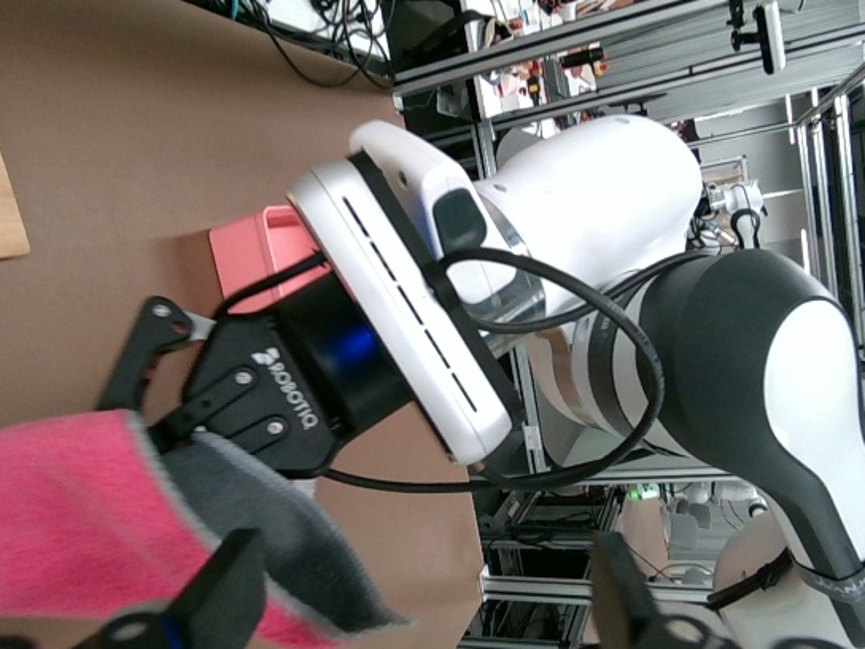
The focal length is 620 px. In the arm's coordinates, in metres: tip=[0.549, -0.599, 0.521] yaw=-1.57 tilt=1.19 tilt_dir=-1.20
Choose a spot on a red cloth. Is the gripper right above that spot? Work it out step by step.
Red cloth: at (73, 527)
Where the gripper would land: (112, 537)
Error right in the image ≈ -0.007 m
Error up in the image ≈ 0.003 m
Image right, in the arm's axes = (cos(yaw), sin(yaw)) = (cos(-1.57), sin(-1.57)) = (0.001, -1.000)
Image up, in the arm's axes = (-sin(yaw), cos(yaw)) = (1.000, 0.001)
Move = error right · image right + error up · image up = -0.007 · (0.001, -1.000) + 0.003 · (1.000, 0.001) = (0.003, 0.007) m
Target = tip + move = (0.549, -0.599) + (0.003, 0.007) = (0.552, -0.592) m
Distance to move = √(0.003² + 0.007²) = 0.008 m
Lined up (within 0.02 m)? 0.008 < 0.02, so yes
